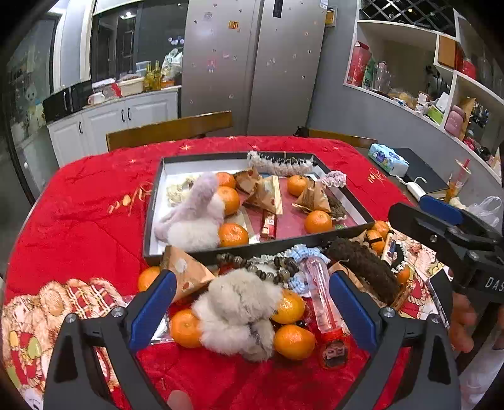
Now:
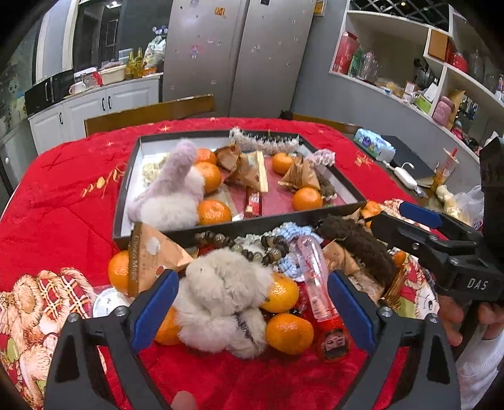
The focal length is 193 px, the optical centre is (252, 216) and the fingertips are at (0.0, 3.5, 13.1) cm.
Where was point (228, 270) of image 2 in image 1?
[244, 287]
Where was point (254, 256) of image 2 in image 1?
[267, 276]
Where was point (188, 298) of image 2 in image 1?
[211, 309]
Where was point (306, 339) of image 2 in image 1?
[309, 347]
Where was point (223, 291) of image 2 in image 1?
[239, 304]
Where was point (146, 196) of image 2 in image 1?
[172, 220]
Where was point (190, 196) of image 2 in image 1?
[212, 221]
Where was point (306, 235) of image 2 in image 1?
[315, 256]
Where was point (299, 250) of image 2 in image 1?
[308, 270]
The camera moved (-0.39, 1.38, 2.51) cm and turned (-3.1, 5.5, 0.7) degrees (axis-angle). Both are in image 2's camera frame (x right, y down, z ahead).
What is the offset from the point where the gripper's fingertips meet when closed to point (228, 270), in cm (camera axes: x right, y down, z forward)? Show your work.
Same point in image 1: (244, 287)
Lens distortion: small
Without the rotation = (244, 287) rotated by (3.1, -5.5, -0.7) degrees = (226, 276)
Shift in y = 276 - 270 = 6 px, too small to triangulate
Depth by eye ≈ 12.5 cm
Right of the camera = (x - centre x) * depth / focal length = (228 - 252) * 12.5 / 193 = -1.6 cm
Down from the camera = (y - centre y) * depth / focal length = (270 - 216) * 12.5 / 193 = 3.5 cm
From the fingertips = (right, down, depth) - fingertips = (-1.6, 3.5, 12.5) - (0.0, 3.5, 13.1) = (-1.6, 0.0, -0.6) cm
If I closed now, would that point be between the fingertips? yes
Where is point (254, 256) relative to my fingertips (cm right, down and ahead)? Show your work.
Same point in image 1: (267, 276)
Lens distortion: small
Without the rotation = (267, 276) rotated by (3.1, -5.5, -0.7) degrees = (249, 264)
Shift in y = 264 - 256 = 8 px, too small to triangulate
Depth by eye ≈ 14.1 cm
Right of the camera = (x - centre x) * depth / focal length = (254 - 252) * 14.1 / 193 = 0.1 cm
Down from the camera = (y - centre y) * depth / focal length = (256 - 216) * 14.1 / 193 = 2.9 cm
From the fingertips = (right, down, depth) - fingertips = (0.1, 2.9, 14.1) - (0.0, 3.5, 13.1) = (0.1, -0.6, 1.0) cm
If I closed now, would that point be between the fingertips? maybe
